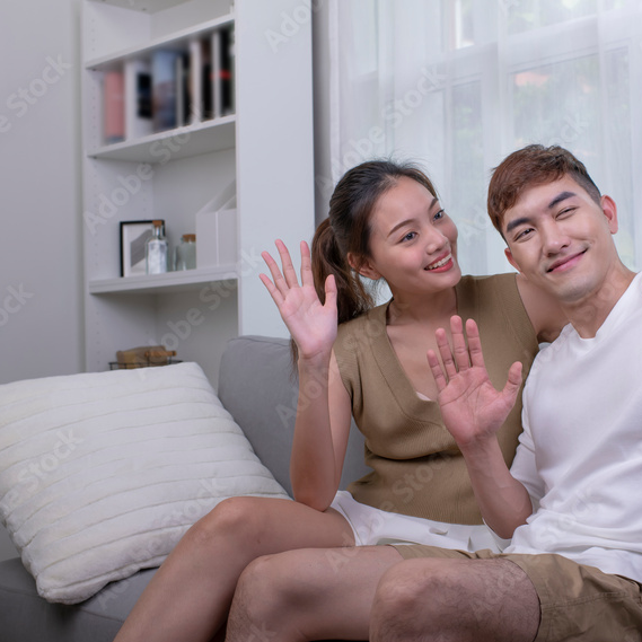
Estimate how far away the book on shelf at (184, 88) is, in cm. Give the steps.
Endpoints: (181, 51), (184, 125)
Real size ≈ 23.7 cm
Apparent size = sqrt((184 - 181)^2 + (125 - 51)^2) = 74 px
Focal length ≈ 890 px
Depth = focal length * real size / apparent size = 890 * 23.7 / 74 = 285.0 cm
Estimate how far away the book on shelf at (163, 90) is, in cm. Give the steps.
Endpoints: (164, 49), (165, 130)
Real size ≈ 26.3 cm
Apparent size = sqrt((165 - 164)^2 + (130 - 49)^2) = 81 px
Depth = focal length * real size / apparent size = 890 * 26.3 / 81 = 289.0 cm
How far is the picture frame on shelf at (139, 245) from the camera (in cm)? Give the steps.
Endpoints: (138, 220), (138, 274)
Real size ≈ 18.5 cm
Apparent size = 274 - 220 = 54 px
Depth = focal length * real size / apparent size = 890 * 18.5 / 54 = 304.9 cm
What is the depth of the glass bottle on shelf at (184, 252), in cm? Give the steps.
Endpoints: (185, 234), (185, 270)
Real size ≈ 11.9 cm
Apparent size = 270 - 234 = 36 px
Depth = focal length * real size / apparent size = 890 * 11.9 / 36 = 294.2 cm
